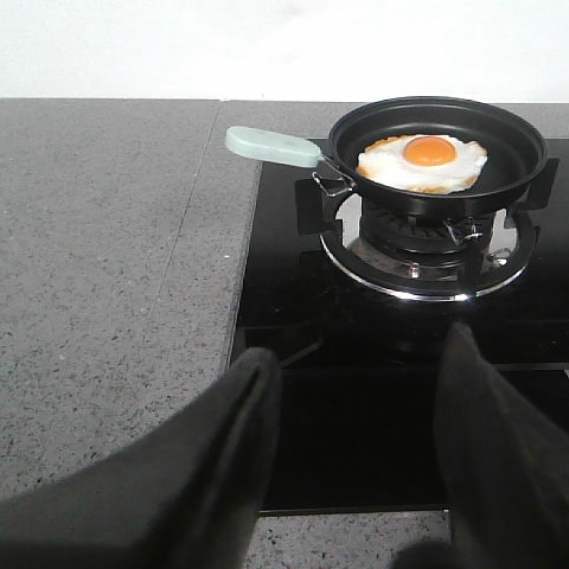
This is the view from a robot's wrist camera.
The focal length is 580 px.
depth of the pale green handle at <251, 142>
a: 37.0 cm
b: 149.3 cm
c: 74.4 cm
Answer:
a: 37.0 cm
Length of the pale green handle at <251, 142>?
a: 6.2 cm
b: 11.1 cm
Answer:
a: 6.2 cm
